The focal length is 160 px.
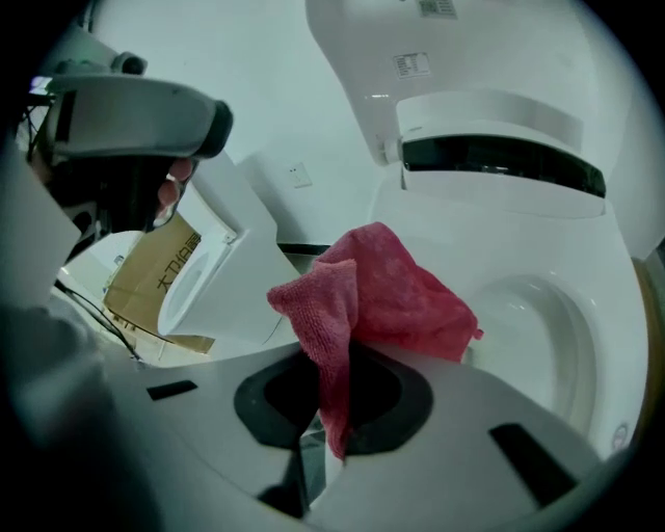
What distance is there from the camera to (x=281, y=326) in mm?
731

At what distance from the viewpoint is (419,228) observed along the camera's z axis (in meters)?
0.150

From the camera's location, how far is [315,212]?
0.621 metres

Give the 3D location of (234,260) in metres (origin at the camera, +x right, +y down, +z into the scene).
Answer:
(-0.343, -0.004, 0.474)

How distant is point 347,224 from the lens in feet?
2.010

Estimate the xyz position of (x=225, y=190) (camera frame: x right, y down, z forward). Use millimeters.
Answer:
(-350, -226, 413)

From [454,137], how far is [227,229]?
1.886 ft

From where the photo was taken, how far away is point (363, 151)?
0.362m

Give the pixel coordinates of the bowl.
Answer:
(539, 322)

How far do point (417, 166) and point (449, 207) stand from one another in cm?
5.8

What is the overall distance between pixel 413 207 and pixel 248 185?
1.781 ft

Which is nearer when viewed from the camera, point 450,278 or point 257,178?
point 450,278

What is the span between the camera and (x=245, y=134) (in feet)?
1.334

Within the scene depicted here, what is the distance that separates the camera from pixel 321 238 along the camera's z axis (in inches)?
29.63

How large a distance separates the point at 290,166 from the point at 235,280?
435 mm

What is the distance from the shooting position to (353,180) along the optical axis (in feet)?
1.460

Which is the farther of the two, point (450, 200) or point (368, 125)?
point (368, 125)

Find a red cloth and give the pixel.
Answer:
(379, 287)

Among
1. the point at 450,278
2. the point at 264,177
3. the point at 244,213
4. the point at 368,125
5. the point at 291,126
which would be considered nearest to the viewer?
the point at 450,278
